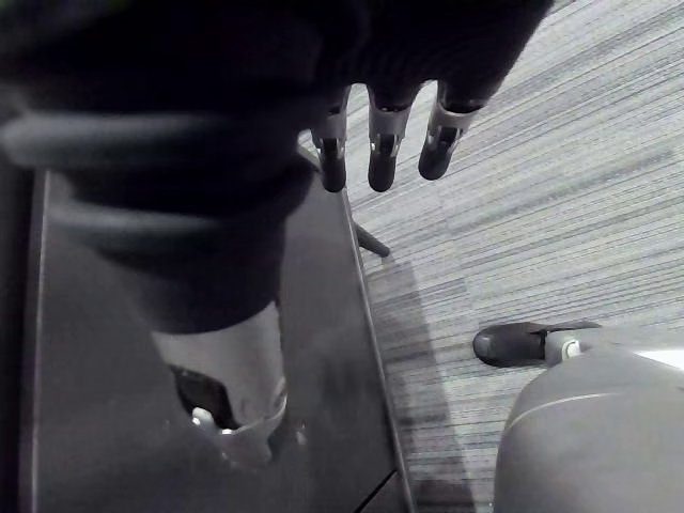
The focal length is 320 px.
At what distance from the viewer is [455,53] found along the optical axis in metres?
0.061

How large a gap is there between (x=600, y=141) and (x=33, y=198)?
2.455 ft

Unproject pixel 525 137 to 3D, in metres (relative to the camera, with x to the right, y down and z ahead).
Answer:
(0.368, -0.250, 0.616)

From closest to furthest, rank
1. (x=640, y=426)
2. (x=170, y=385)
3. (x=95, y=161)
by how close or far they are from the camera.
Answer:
(x=95, y=161) < (x=640, y=426) < (x=170, y=385)

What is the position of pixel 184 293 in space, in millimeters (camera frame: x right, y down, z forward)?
(-28, 5, 60)

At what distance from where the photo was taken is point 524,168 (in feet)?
1.981

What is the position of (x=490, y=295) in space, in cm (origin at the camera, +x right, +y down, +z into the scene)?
(28.6, 5.1, 58.5)

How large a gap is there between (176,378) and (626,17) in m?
0.898

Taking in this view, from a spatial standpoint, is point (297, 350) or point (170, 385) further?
point (297, 350)

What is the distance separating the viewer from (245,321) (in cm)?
7.1

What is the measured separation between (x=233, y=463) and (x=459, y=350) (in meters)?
0.491

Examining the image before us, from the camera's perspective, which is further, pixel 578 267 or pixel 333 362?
pixel 578 267

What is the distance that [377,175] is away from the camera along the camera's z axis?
166 mm

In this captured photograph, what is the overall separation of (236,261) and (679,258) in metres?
0.667

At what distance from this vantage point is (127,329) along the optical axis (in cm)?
17.3

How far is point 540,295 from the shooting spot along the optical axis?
21.61 inches

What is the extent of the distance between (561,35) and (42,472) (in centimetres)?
92.1

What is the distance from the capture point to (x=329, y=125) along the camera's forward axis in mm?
123

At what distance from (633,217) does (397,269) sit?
39.5 centimetres

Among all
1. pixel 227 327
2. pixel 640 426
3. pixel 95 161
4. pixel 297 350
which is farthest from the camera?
pixel 297 350

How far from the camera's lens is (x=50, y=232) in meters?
0.157

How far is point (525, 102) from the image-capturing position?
0.630m

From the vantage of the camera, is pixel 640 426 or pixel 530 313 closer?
pixel 640 426
